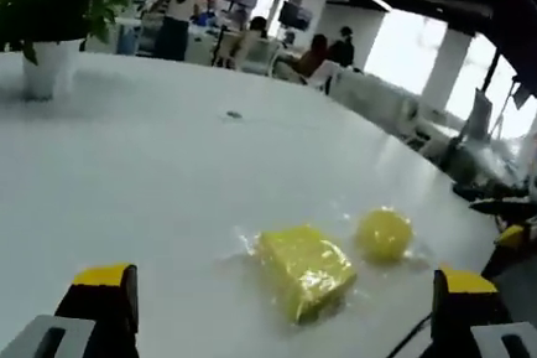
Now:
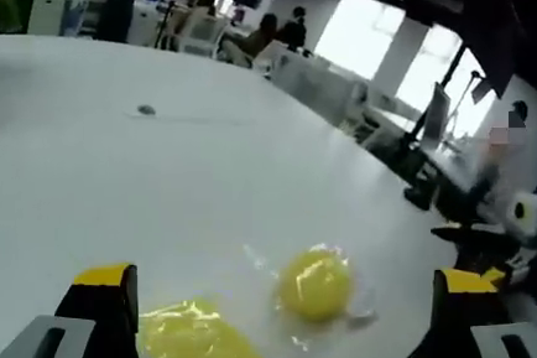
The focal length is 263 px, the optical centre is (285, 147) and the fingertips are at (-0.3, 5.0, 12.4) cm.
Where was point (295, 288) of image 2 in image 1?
[372, 233]
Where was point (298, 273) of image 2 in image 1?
[374, 223]
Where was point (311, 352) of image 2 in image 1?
[384, 282]
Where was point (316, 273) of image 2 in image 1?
[387, 221]
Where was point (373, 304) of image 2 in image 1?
[428, 257]
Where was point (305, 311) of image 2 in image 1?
[379, 251]
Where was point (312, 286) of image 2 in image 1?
[385, 228]
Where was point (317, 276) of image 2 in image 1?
[388, 223]
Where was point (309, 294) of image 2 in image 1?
[384, 238]
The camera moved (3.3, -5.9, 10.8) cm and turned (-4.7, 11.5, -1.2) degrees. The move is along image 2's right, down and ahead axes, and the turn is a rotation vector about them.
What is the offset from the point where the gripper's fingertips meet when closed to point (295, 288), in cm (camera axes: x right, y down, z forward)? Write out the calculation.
Match in image 1: (372, 233)
Lens distortion: too large to triangulate
Depth by eye: about 22.9 cm
Right of the camera: about 0.9 cm
Down from the camera: about 13.6 cm
Offset = (right, down, depth) - fingertips = (0.9, 13.6, 22.9) - (-0.3, 5.0, 12.4) = (1.2, 8.6, 10.5) cm
Would closing now pinch that exact spot? no
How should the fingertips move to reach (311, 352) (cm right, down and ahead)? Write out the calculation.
Match in image 1: (384, 282)
Lens distortion: too large to triangulate
Depth by eye: about 20.0 cm
Right of the camera: about 2.5 cm
Down from the camera: about 20.2 cm
Offset = (right, down, depth) - fingertips = (2.5, 20.2, 20.0) - (-0.3, 5.0, 12.4) = (2.8, 15.2, 7.6) cm
Would closing now pinch that exact spot? no
